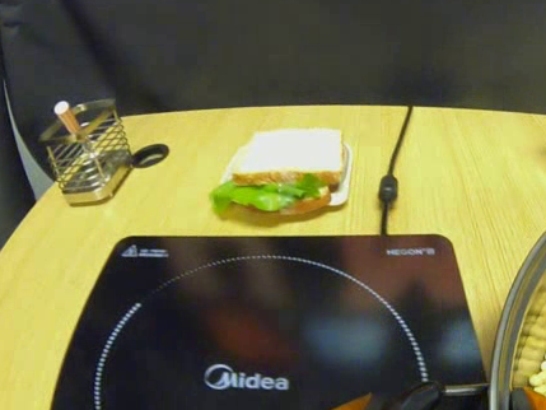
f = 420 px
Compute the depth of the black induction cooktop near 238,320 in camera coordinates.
24.3 cm
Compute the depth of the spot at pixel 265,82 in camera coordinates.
67.7 cm
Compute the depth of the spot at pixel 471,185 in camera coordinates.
40.2 cm
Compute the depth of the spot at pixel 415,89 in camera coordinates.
62.8 cm
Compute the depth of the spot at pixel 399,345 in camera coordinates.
20.8 cm
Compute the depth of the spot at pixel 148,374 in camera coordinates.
21.9 cm
